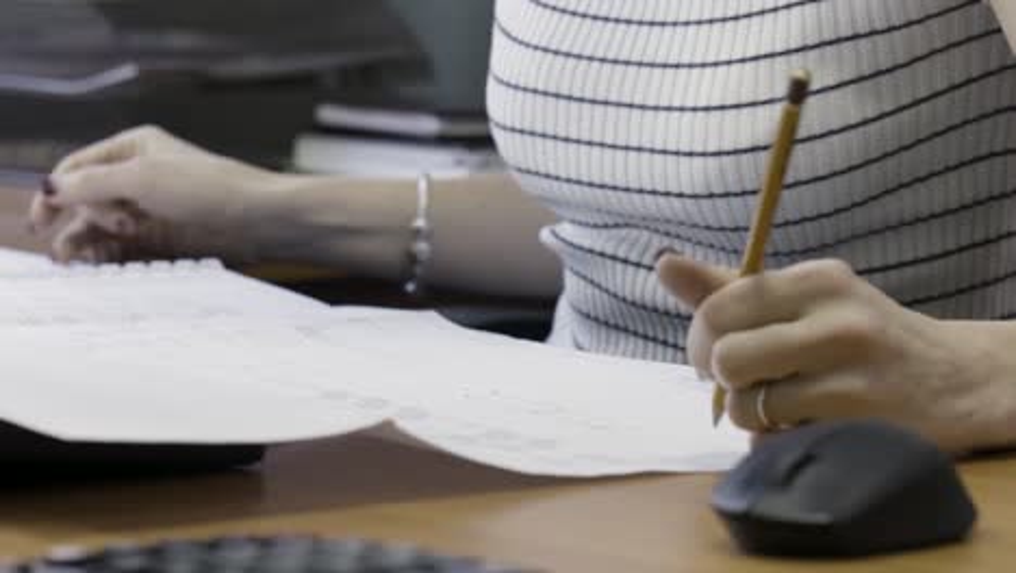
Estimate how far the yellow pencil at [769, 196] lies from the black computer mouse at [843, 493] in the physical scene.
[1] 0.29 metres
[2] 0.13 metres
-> 2
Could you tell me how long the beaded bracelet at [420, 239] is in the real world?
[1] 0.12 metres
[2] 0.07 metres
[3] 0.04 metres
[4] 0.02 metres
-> 2
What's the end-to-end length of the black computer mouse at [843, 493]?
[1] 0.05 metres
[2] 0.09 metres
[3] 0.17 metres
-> 2
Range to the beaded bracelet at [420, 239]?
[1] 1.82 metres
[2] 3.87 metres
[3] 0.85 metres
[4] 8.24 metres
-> 1
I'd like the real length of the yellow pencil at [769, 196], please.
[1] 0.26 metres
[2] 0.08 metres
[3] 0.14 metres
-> 3
